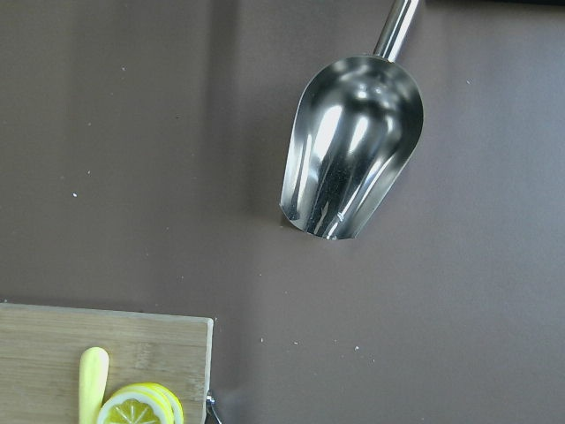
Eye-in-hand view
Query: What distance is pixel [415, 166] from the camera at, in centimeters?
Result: About 35.0 centimeters.
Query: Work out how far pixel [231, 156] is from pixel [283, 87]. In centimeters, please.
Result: About 7.5 centimeters.
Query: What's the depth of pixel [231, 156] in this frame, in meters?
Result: About 0.355 meters.
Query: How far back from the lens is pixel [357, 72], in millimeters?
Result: About 315 millimeters.
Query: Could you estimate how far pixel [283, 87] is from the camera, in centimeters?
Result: About 35.6 centimeters.
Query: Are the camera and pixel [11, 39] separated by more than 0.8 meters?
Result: Nope.
